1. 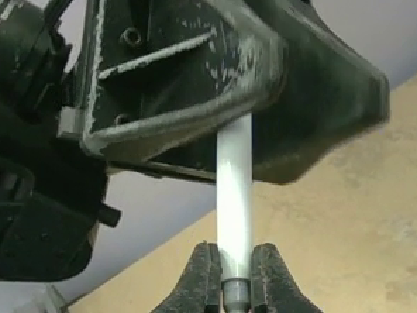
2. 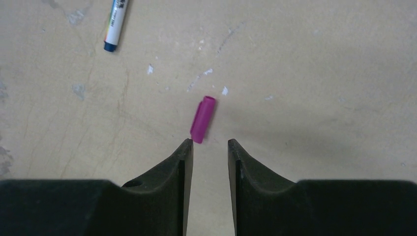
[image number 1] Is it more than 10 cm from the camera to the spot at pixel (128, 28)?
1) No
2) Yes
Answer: 2) Yes
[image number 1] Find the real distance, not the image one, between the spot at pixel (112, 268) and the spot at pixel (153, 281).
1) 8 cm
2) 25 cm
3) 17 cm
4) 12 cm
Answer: 1) 8 cm
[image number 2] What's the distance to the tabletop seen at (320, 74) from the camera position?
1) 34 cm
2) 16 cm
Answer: 2) 16 cm
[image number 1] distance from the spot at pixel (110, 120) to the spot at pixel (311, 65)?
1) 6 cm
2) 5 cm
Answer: 1) 6 cm
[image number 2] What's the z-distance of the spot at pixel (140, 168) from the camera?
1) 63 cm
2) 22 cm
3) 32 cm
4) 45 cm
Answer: 2) 22 cm
